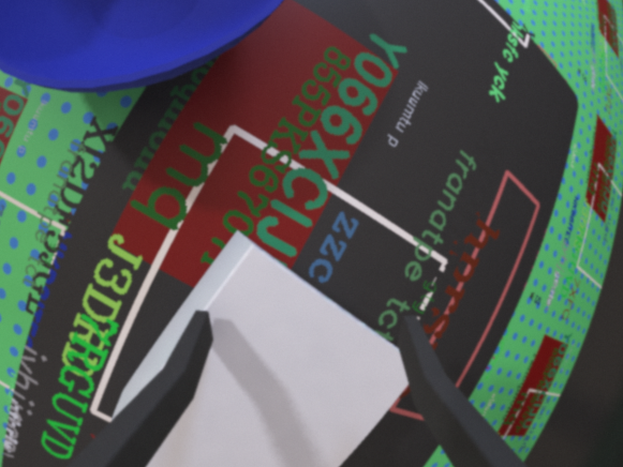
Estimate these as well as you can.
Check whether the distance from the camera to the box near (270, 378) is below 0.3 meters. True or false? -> true
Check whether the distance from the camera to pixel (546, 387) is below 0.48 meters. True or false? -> true
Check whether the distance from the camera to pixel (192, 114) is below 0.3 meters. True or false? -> true
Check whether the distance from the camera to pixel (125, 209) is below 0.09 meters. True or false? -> false
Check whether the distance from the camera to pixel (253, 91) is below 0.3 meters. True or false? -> true
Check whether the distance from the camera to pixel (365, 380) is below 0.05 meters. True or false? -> false
